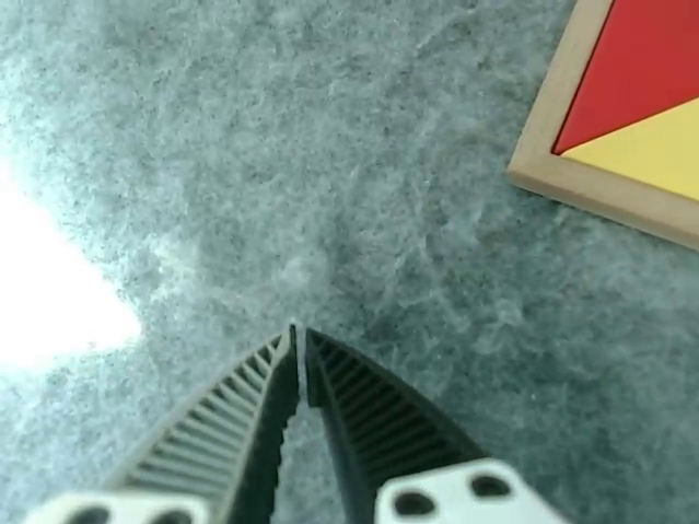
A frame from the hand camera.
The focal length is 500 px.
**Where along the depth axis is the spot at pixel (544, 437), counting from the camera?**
13.2 centimeters.

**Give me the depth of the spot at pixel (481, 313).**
13.9 centimeters.

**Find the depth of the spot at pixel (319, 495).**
13.2 centimeters.

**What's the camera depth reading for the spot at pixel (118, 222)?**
16.1 centimeters.

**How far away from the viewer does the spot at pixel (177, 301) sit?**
15.2 centimeters.

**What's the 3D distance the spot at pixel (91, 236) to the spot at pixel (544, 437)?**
14.9 centimeters.

